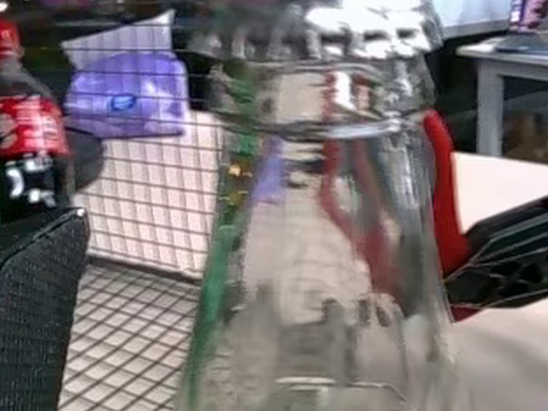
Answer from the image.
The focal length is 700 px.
**Question:** Report the depth value at the spot at x=4, y=394. Answer in centimeters.
**Answer:** 7.2 centimetres from the camera.

**Question:** Compare the depth of the spot at x=100, y=60 and the spot at x=489, y=353. Which is farther?
**Answer:** The spot at x=100, y=60 is the more distant one.

**Question:** is the camera less than 5 centimetres away from the spot at x=408, y=16
**Answer:** no

**Question:** What is the Euclidean distance between the spot at x=100, y=60 and the spot at x=436, y=320 in centimeters?
**Answer:** Estimated: 68.1 centimetres.

**Question:** Along the viewing direction, how far away is the spot at x=436, y=320 in centimeters?
**Answer:** Its depth is about 10.4 centimetres.

**Question:** Where along the depth axis is the spot at x=260, y=164, counting from the camera in centimeters?
**Answer:** 9.3 centimetres from the camera.

**Question:** please estimate depth for the spot at x=273, y=11
Answer in centimeters.
**Answer:** Maybe 8.5 centimetres.

**Question:** The spot at x=4, y=394 is how far from the spot at x=489, y=353 in centimeters?
**Answer:** Around 28.0 centimetres.

